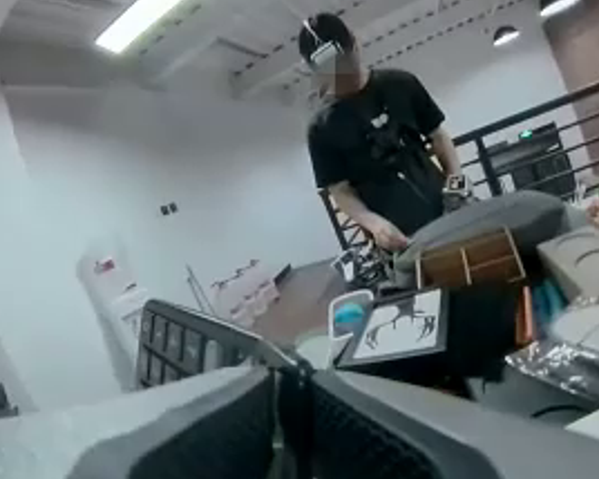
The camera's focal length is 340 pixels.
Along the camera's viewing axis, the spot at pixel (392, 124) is one hundred two centimetres out.
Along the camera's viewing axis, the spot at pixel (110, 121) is two hundred sixty-eight centimetres out.
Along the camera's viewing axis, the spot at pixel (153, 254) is two hundred eighty-one centimetres out.
